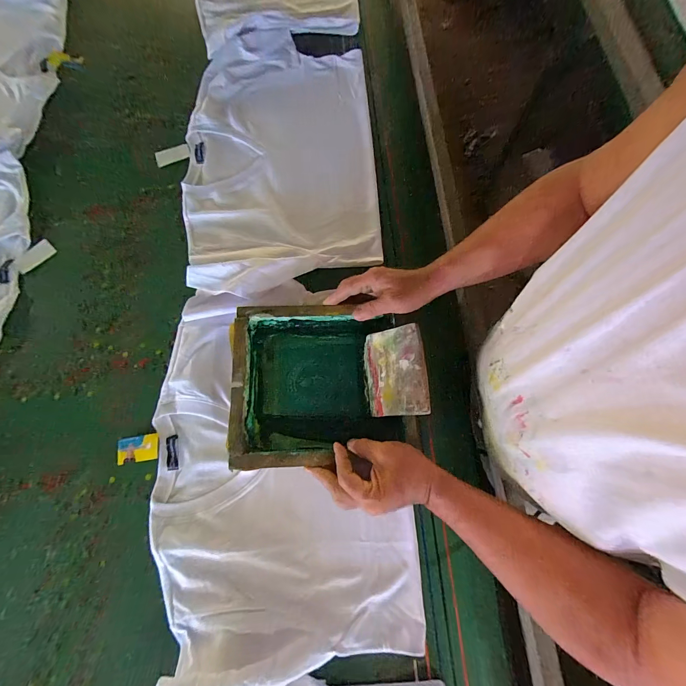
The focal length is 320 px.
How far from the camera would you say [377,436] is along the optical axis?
49.5 centimetres

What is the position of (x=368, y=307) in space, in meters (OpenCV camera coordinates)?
(0.038, -0.051, 0.463)

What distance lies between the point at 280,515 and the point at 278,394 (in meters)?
0.176

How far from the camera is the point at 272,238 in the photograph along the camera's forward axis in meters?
0.577

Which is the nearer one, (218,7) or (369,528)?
(369,528)

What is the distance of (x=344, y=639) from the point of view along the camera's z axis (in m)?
0.413

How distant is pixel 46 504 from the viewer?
490 mm

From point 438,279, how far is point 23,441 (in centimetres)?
70.4

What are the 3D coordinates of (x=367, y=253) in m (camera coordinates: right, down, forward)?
(0.043, -0.159, 0.566)

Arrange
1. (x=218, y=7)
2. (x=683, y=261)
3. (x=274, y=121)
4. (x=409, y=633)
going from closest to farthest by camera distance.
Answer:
(x=683, y=261) < (x=409, y=633) < (x=274, y=121) < (x=218, y=7)

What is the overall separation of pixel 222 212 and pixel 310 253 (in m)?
0.195

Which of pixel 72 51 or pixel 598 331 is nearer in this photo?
pixel 598 331

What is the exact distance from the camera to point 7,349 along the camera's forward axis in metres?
0.549

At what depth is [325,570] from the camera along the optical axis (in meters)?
0.443

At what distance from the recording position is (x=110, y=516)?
48.7cm

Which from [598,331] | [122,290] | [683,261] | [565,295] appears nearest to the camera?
[683,261]

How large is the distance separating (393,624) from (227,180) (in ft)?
2.538

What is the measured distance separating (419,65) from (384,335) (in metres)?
0.808

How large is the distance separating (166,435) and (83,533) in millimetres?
182

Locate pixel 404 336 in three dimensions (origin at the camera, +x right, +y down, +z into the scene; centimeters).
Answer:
(8.9, -1.0, 45.9)

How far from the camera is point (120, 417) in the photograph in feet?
1.710

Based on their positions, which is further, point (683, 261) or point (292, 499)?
point (292, 499)

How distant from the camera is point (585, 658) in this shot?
0.296 metres
